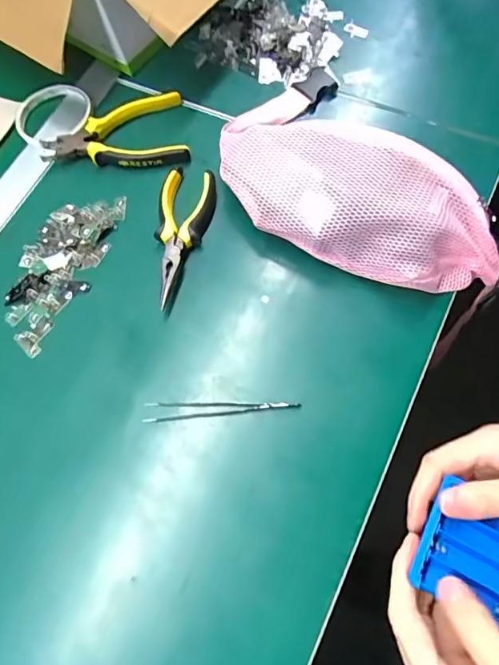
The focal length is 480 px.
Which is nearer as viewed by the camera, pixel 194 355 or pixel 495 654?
pixel 495 654

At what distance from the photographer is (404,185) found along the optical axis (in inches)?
16.10

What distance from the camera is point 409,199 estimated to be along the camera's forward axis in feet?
1.345

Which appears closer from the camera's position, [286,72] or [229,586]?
[229,586]

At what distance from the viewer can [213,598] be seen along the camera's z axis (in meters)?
0.376

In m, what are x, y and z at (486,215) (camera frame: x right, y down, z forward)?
(0.213, -0.105, 0.420)

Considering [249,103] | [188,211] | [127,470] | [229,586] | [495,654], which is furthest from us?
[249,103]

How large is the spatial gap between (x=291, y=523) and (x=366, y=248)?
0.237 meters

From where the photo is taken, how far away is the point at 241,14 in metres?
0.564

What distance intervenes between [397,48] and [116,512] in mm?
564

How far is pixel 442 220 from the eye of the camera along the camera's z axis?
0.410 metres

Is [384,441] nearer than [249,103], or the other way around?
[384,441]

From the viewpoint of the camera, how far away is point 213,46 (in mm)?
556

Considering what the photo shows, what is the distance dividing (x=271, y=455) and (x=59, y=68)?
42.8 centimetres

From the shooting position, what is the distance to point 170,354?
445mm

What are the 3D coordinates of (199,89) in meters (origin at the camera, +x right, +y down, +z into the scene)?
(-0.058, -0.278, 0.541)

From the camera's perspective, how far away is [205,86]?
1.782 feet

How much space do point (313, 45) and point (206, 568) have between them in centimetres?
54.4

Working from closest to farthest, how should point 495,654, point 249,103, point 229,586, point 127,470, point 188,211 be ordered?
point 495,654, point 229,586, point 127,470, point 188,211, point 249,103

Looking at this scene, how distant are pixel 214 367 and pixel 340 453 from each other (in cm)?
13.2

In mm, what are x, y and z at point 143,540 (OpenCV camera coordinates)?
(-84, 165, 399)

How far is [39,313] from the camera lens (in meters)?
0.469

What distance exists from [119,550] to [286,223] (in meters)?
0.307
